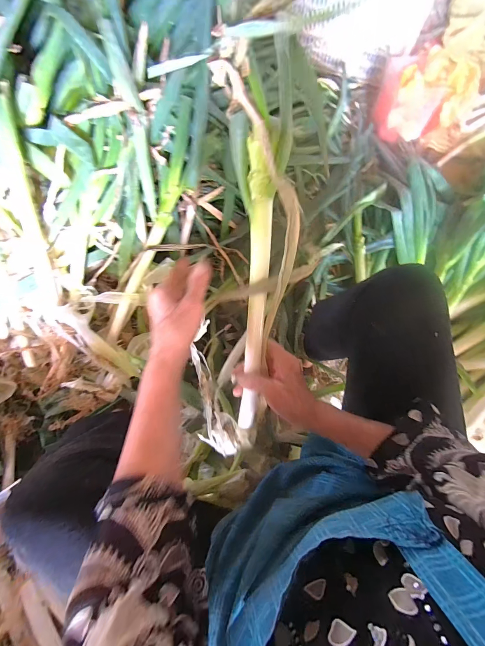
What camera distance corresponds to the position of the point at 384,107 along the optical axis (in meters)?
0.88

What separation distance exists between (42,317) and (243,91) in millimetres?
577

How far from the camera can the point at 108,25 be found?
555 millimetres

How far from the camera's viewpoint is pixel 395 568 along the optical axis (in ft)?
0.65

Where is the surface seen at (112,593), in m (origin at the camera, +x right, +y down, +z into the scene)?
(-0.100, 0.208, 0.221)

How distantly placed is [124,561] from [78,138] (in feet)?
2.17

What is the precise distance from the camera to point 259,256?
0.36 m

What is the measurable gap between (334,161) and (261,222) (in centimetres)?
70.6

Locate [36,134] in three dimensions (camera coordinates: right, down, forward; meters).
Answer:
(-0.403, -0.369, 0.563)

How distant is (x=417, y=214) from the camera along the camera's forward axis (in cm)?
76.4

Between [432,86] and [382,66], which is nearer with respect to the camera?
[432,86]

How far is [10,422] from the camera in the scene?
688 mm

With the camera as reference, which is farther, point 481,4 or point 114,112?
point 481,4

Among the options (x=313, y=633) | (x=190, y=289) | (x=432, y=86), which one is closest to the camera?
(x=313, y=633)

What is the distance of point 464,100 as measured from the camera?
0.84m

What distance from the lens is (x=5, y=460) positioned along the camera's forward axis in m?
0.66

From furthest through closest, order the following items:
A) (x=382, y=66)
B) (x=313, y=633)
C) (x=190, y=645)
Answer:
(x=382, y=66) → (x=190, y=645) → (x=313, y=633)

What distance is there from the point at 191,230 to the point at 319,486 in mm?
623

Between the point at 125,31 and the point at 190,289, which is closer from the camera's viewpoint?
the point at 190,289

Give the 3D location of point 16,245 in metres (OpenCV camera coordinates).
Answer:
(-0.465, -0.160, 0.592)

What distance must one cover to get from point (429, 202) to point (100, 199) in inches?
33.14

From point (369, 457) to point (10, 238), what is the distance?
75.5cm

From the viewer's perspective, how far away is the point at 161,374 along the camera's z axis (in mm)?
293
